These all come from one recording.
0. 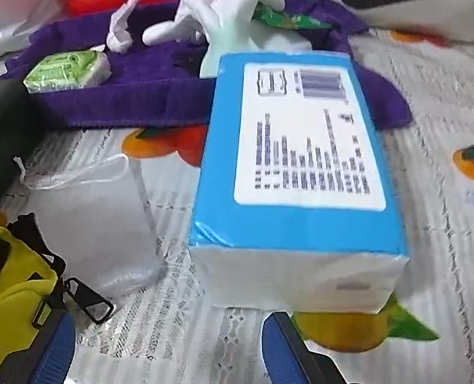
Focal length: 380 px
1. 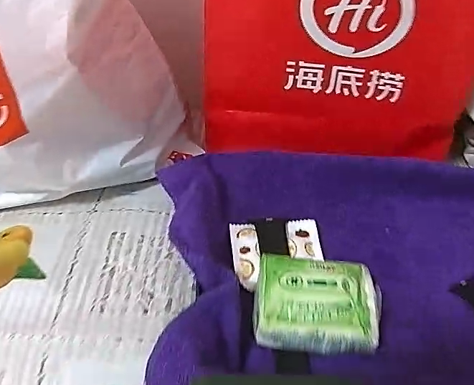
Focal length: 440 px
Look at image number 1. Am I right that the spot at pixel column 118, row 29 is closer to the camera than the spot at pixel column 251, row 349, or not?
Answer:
no
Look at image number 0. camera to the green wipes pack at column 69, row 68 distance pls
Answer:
12.2 in
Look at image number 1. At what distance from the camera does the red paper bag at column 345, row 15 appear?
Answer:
12.4 in
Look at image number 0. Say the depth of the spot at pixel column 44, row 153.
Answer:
10.9 in
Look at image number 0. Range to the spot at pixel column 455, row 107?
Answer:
11.6 in
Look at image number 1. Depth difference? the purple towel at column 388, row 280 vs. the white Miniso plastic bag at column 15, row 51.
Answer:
1.9 in
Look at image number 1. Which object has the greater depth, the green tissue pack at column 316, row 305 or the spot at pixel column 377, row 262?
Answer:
the spot at pixel column 377, row 262
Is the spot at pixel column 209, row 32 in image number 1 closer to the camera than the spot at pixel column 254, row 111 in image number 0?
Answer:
no
